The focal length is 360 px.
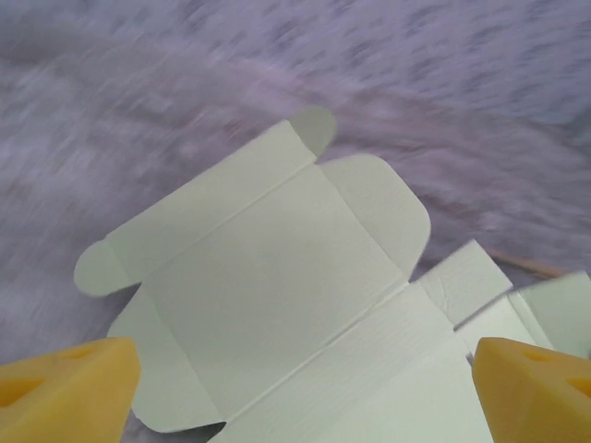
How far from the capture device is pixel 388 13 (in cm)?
47.8

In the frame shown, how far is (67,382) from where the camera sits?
0.068 metres

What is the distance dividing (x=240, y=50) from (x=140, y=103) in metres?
0.175

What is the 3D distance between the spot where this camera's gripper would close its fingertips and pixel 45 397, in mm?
55

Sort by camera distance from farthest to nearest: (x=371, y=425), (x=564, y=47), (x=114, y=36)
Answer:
(x=564, y=47) → (x=114, y=36) → (x=371, y=425)

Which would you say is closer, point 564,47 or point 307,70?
point 307,70

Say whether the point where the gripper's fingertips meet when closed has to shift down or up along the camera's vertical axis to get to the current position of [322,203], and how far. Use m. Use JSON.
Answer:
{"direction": "up", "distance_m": 0.047}

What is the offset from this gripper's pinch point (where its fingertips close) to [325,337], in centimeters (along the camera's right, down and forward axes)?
(1.4, 3.6, 12.9)

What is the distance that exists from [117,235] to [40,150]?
13.8 cm

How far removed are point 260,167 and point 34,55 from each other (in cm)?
29.1

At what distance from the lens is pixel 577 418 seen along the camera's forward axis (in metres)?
0.059

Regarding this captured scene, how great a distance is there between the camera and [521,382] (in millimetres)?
74

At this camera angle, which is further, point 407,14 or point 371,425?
point 407,14

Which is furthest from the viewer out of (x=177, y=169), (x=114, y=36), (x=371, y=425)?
(x=114, y=36)

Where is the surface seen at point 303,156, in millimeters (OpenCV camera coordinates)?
(2, -44, 245)

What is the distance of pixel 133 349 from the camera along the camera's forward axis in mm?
92

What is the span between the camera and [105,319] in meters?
0.255

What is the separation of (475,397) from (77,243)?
11.69 inches

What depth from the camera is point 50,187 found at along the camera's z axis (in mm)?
291

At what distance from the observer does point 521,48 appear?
1.870ft

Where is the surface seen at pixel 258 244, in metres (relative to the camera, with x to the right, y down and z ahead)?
(-0.027, 0.014, 0.235)

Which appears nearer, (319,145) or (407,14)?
(319,145)

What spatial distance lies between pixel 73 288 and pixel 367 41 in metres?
0.470

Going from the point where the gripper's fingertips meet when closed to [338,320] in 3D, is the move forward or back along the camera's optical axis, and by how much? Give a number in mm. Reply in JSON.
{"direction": "forward", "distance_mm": 131}

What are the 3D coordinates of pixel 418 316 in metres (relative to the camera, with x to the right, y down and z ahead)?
(0.074, 0.058, 0.224)

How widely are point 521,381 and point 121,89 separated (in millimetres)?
413

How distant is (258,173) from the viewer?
0.805 ft
